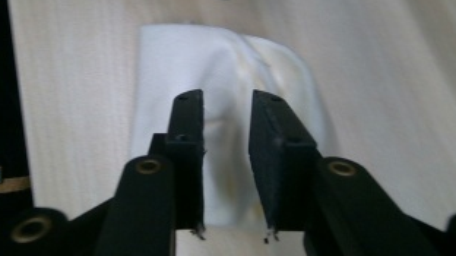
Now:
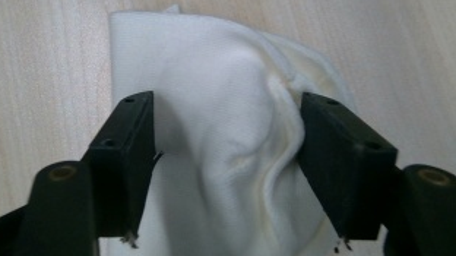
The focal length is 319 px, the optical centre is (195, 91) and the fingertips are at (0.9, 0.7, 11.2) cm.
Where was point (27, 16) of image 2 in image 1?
[83, 29]
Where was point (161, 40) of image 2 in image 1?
[173, 45]
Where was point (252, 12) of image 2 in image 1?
[255, 27]
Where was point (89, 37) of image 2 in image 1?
[128, 46]
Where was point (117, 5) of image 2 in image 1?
[151, 21]
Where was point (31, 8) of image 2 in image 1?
[87, 23]
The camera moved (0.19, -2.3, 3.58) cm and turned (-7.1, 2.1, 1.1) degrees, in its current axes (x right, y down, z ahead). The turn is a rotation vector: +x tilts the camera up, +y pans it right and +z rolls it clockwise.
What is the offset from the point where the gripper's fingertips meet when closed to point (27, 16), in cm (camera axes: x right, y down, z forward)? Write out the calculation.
In image 1: (83, 29)
Lens distortion: small
Without the rotation = (83, 29) rotated by (7.1, -2.1, -1.1) degrees = (64, -12)
Shift in x = 64 - 27 = 37 px
Pixels from centre = 64 - 195 = -131 px
Depth = (focal length × move right - pixels from centre × move ahead) / shift = (319 × 0.19 - (-131) × 3.58) / 37 = (60.61 - (-468.98)) / 37 = 529.59 / 37 = 14.3 cm
Right of the camera = (x - centre x) × depth / focal length = (27 - 195) × 14.3 / 319 = -7.5 cm
Down from the camera = (y - centre y) × depth / focal length = (16 - 91) × 14.3 / 319 = -3.4 cm
From the fingertips = (right, down, depth) - fingertips = (-7.5, -3.4, 14.3) - (0.9, 0.7, 11.2) = (-8.4, -4.1, 3.1) cm
Between the fingers? no
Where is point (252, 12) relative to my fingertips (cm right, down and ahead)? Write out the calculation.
In image 1: (255, 27)
Lens distortion: small
Without the rotation = (255, 27) rotated by (7.1, -2.1, -1.1) degrees = (243, -16)
Shift in y = -16 - 12 = -28 px
Pixels from centre = -16 - 91 = -107 px
Depth = (focal length × move down - pixels from centre × move ahead) / shift = (319 × (-2.3) - (-107) × 3.58) / (-28) = (-733.7 - (-383.06)) / (-28) = -350.64 / (-28) = 12.5 cm
Right of the camera = (x - centre x) × depth / focal length = (252 - 195) × 12.5 / 319 = 2.2 cm
Down from the camera = (y - centre y) × depth / focal length = (12 - 91) × 12.5 / 319 = -3.1 cm
From the fingertips = (right, down, depth) - fingertips = (2.2, -3.1, 12.5) - (0.9, 0.7, 11.2) = (1.3, -3.8, 1.3) cm
Between the fingers? no
